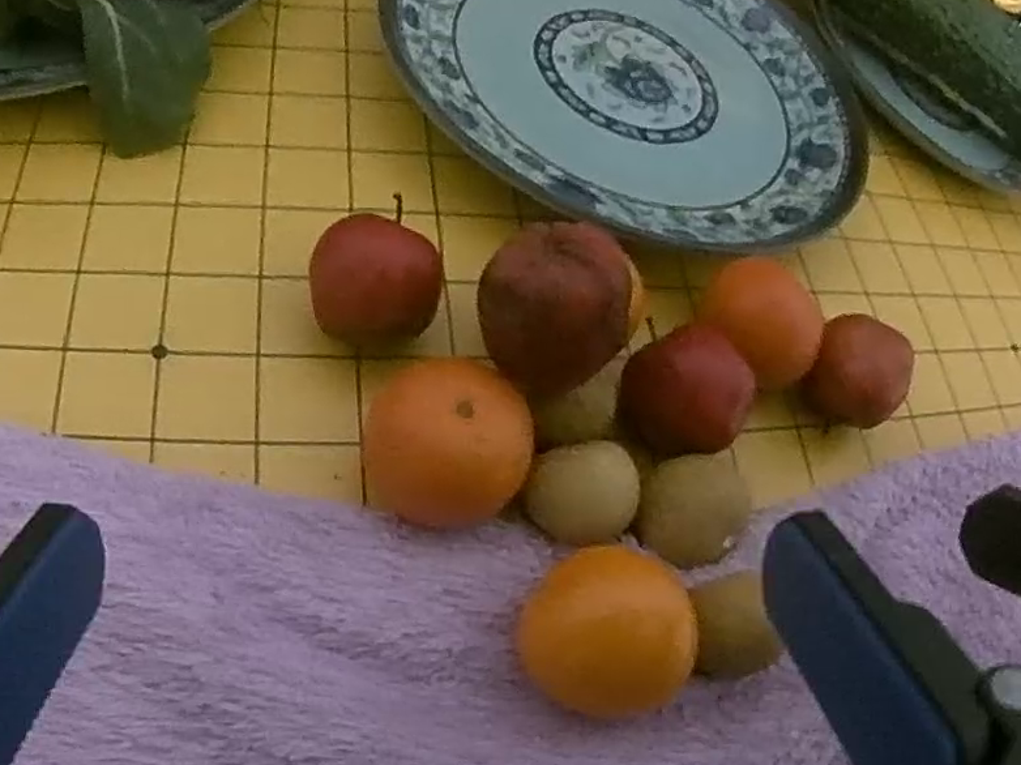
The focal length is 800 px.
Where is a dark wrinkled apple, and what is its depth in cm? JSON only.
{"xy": [552, 304], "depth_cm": 14.8}
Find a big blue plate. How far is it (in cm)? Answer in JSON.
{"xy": [449, 5], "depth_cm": 25.9}
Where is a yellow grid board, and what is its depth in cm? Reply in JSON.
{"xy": [43, 255], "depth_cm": 18.9}
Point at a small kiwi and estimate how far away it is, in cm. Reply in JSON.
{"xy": [738, 622], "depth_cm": 14.3}
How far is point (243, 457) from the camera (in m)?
0.17
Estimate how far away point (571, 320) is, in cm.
14.9
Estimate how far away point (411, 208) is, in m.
0.22
